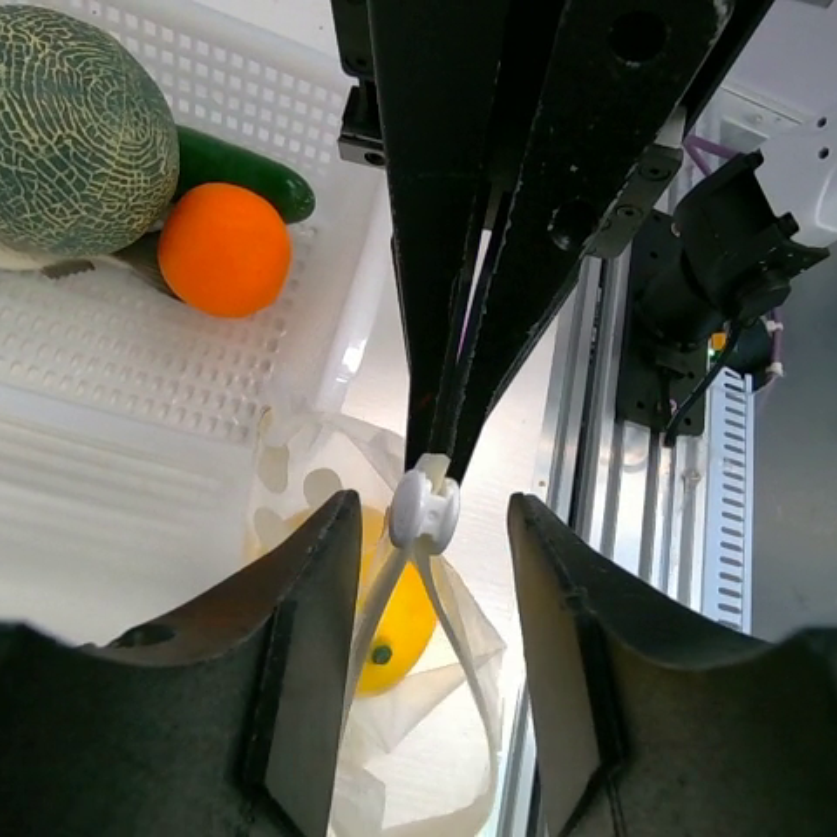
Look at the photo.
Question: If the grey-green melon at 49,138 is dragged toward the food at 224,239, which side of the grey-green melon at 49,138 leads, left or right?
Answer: right

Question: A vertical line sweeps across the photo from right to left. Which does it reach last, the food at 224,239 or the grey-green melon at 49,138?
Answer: the grey-green melon

